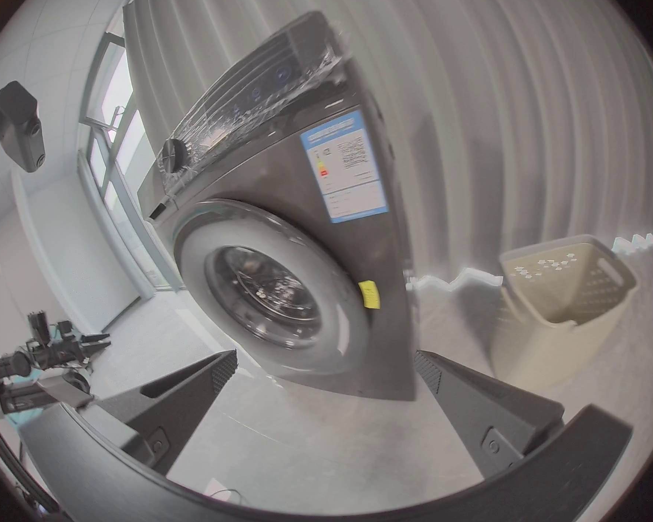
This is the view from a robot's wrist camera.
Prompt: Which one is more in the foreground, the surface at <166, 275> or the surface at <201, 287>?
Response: The surface at <201, 287> is the nearer one.

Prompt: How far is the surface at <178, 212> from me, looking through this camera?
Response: It's roughly 0.328 meters from the lens.

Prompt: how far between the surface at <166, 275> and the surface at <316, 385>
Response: They're about 2.497 meters apart.

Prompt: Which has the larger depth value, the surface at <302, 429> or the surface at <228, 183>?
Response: The surface at <302, 429>, I'd say.

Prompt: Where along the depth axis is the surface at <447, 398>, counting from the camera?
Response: I'd estimate 0.069 meters.

